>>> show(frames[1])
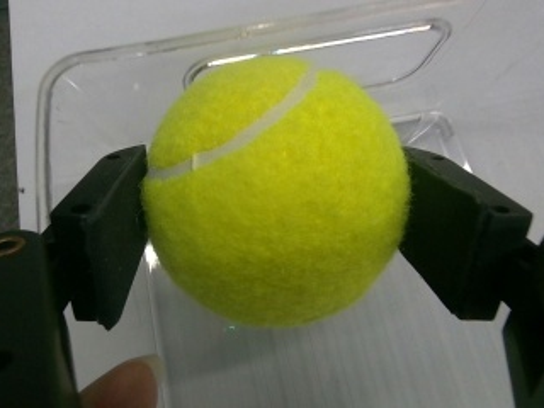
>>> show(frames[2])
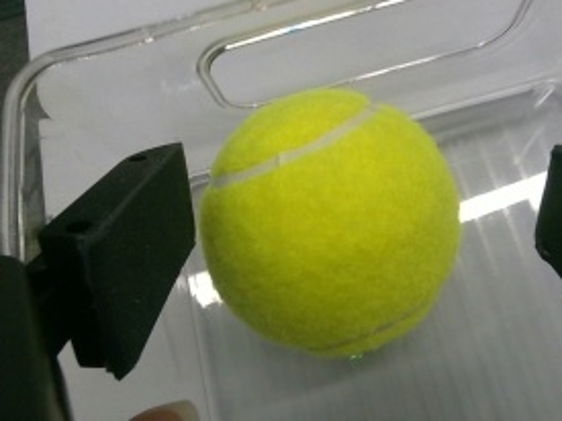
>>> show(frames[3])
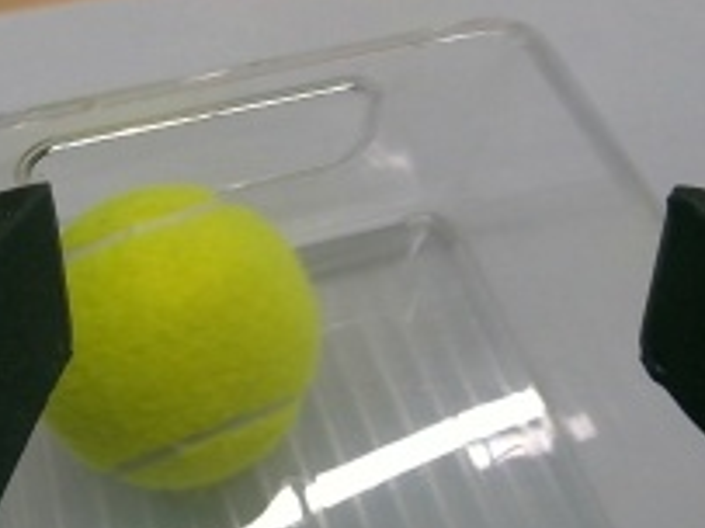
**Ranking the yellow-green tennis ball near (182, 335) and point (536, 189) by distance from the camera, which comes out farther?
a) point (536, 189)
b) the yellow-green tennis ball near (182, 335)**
a

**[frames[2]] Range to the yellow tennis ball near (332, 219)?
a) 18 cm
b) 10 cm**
b

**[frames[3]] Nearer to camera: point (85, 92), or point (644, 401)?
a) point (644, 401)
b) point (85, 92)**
a

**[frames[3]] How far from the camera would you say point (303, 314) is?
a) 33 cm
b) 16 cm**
b

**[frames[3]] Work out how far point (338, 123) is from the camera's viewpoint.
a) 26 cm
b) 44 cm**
a

